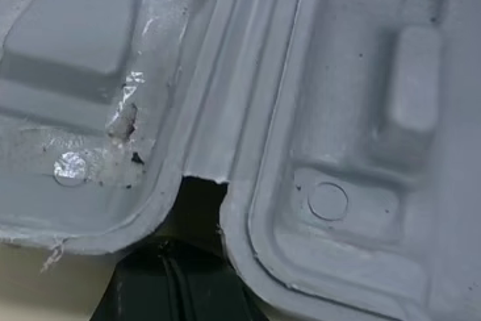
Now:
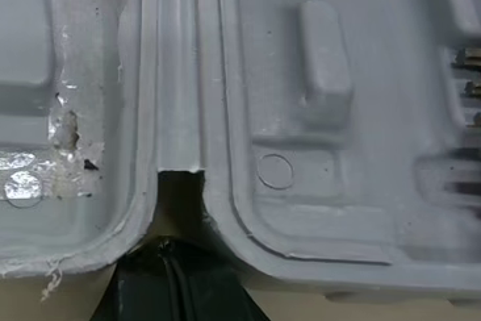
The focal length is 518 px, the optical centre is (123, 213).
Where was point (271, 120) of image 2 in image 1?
moved
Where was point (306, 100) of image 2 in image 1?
moved
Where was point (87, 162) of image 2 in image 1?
moved
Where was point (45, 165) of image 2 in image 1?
moved
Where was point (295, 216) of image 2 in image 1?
moved
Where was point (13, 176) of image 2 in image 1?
moved
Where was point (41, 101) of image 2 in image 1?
moved
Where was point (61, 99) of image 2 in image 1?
moved
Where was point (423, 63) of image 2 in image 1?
out of view
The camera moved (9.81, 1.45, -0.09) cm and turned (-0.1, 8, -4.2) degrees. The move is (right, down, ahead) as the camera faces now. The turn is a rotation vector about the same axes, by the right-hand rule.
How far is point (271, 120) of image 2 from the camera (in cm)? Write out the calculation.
In image 1: it moved, so can't triangulate
Depth by eye ≈ 10.4 cm
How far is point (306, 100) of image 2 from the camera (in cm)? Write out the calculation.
In image 1: it moved, so can't triangulate
Depth by eye ≈ 10.5 cm
